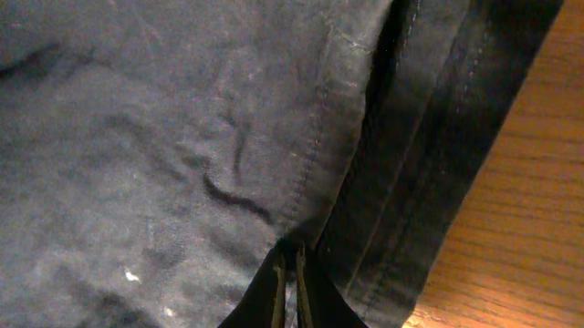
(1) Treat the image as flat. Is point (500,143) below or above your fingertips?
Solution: Point (500,143) appears above the fingertips in the image.
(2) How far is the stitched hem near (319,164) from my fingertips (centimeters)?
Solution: The fingertips are 3.6 cm from the stitched hem near (319,164).
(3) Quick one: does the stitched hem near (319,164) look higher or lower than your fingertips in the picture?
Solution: The stitched hem near (319,164) is higher in the picture.
